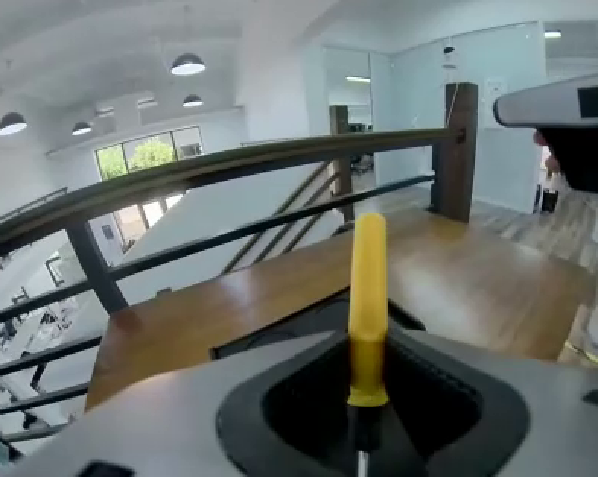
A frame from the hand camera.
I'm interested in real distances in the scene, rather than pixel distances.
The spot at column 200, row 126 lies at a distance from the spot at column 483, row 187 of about 6.5 m.
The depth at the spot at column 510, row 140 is 1.9 m.
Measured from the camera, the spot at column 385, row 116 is 3.5 m away.
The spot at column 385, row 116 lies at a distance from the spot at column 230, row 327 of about 4.2 m.
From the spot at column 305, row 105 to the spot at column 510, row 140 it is 2.9 m.
